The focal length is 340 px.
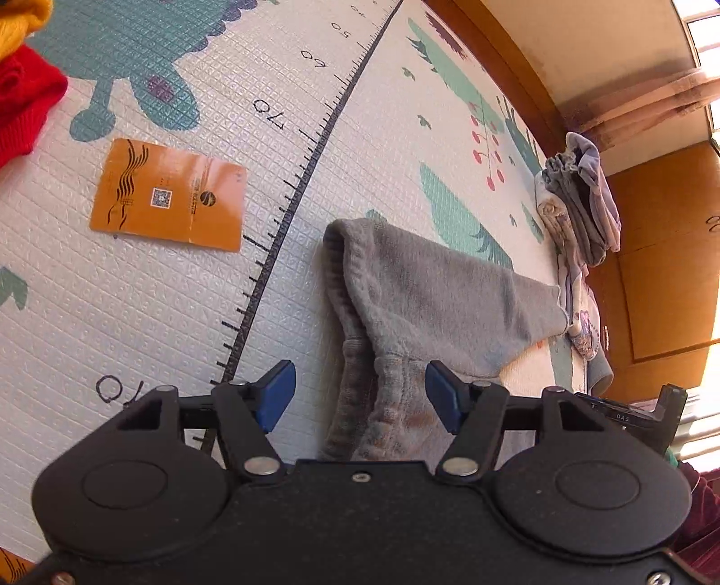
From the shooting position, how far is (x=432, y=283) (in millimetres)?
257

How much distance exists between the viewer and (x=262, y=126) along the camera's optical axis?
8.21 inches

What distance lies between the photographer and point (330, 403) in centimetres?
19.7

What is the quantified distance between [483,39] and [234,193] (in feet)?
4.536

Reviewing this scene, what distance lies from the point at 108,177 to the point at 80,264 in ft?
0.163

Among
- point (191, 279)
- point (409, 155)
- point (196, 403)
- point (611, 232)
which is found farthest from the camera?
point (611, 232)

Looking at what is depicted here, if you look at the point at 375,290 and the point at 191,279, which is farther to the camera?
the point at 375,290

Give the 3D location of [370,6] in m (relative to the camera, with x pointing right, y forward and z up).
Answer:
(0.013, 0.388, 0.448)

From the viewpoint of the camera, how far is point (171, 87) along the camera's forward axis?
0.164 meters

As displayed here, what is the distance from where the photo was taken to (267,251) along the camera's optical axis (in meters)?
0.192

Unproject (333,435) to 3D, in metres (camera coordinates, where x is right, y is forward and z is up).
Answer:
(-0.017, 0.184, -0.086)

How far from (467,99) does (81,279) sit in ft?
2.067

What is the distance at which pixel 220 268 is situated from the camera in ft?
0.557

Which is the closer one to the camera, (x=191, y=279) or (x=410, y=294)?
(x=191, y=279)

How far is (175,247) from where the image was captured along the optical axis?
0.154 metres

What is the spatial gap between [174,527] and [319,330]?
0.167 metres

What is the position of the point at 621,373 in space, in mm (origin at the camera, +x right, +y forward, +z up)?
(1091, 1066, -350)

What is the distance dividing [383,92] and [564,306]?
52.4 cm

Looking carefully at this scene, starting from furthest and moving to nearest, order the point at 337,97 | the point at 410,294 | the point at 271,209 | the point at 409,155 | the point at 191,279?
1. the point at 409,155
2. the point at 337,97
3. the point at 410,294
4. the point at 271,209
5. the point at 191,279

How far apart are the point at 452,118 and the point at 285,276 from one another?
0.389 m

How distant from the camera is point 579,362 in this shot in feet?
2.087

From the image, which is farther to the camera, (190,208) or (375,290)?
(375,290)

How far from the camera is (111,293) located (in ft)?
0.416
